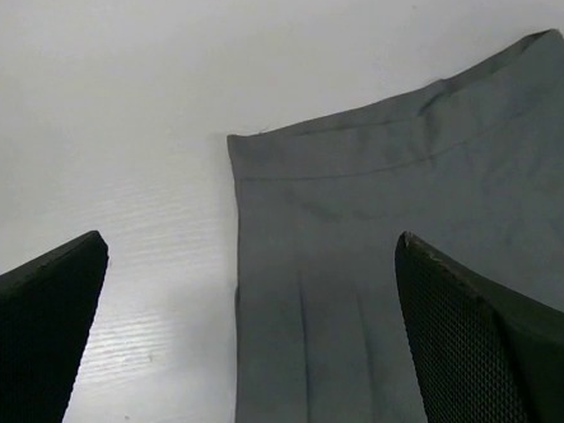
Moving straight along its axis, the tool tip reaches the level of the cloth located at (503,162) after 21.9 cm.
I need to move sideways to line up with the cloth located at (503,162), and the move is 21.6 cm to the right.
